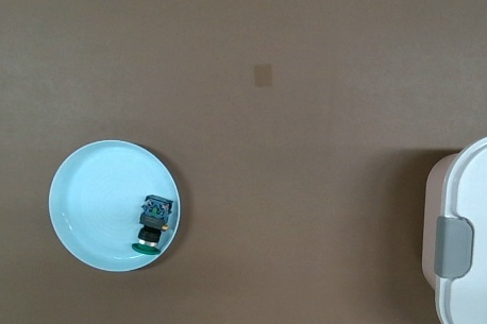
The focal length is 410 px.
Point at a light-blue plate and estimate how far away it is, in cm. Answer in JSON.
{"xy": [101, 185], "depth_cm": 58.6}
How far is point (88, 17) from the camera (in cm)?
56.1
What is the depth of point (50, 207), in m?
0.575
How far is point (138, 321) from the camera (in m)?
0.611
